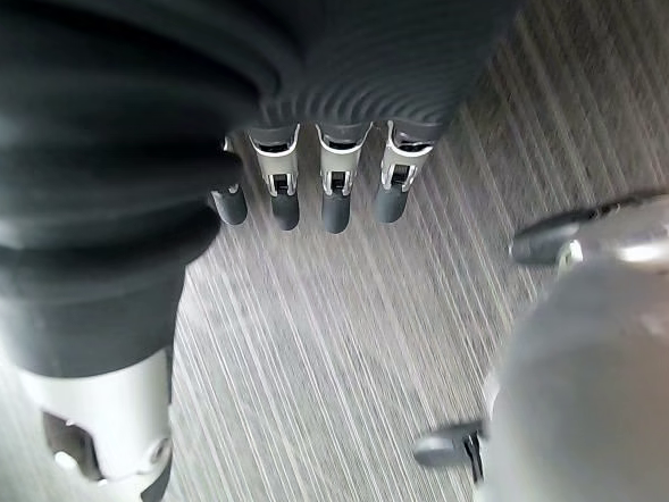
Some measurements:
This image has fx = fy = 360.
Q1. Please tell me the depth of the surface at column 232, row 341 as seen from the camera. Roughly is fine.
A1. ~73 cm

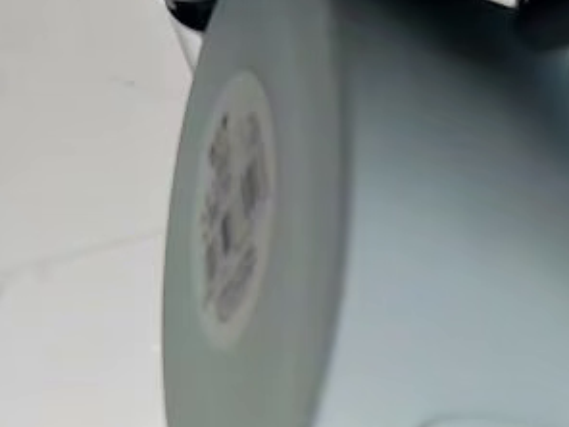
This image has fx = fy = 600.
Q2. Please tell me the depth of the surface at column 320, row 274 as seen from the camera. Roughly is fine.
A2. ~6 cm

